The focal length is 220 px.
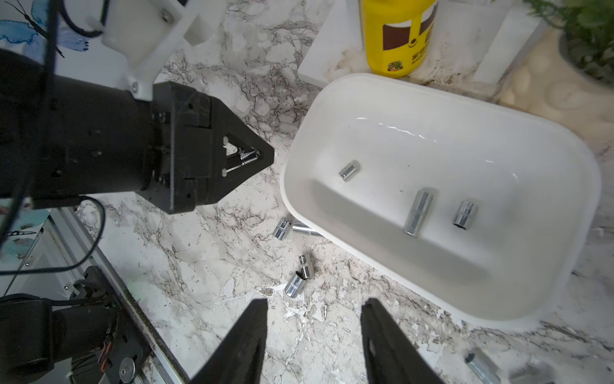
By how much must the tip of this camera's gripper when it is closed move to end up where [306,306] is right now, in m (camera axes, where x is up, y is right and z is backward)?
(-0.082, -0.002, -0.170)

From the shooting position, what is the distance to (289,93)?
0.34 metres

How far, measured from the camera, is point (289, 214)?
0.30 metres

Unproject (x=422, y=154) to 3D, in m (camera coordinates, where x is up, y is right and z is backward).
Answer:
(0.040, 0.135, -0.254)

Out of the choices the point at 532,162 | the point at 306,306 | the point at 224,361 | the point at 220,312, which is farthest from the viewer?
the point at 220,312

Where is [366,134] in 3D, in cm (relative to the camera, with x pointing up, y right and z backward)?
(6.8, 7.7, -28.1)

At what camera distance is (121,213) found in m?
0.41

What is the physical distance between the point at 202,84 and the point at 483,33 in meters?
0.44

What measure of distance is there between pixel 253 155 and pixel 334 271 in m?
0.16

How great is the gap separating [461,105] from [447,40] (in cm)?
12.3

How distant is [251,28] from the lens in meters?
0.40

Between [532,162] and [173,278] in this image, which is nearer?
[532,162]

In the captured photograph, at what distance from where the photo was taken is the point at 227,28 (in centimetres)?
42.2

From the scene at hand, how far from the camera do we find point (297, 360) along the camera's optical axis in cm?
25.5

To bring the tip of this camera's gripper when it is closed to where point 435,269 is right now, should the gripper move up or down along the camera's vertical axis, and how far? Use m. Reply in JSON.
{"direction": "down", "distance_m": 0.026}

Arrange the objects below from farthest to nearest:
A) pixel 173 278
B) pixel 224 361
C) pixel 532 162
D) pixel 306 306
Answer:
pixel 173 278 → pixel 306 306 → pixel 532 162 → pixel 224 361

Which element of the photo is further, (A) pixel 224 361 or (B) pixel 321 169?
(B) pixel 321 169

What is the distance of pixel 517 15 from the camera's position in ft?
0.56

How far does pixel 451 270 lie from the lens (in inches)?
8.72

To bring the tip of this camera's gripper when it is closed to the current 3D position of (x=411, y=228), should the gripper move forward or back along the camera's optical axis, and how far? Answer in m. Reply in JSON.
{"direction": "forward", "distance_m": 0.139}

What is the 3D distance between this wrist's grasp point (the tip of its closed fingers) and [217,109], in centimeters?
12.4

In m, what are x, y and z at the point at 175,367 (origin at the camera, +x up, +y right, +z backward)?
(-0.232, -0.187, -0.303)

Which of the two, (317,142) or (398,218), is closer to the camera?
(398,218)

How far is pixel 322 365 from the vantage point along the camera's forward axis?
0.805 feet

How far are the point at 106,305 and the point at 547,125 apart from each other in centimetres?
58.5

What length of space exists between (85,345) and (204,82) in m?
0.43

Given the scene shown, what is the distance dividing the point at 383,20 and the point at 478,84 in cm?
13.1
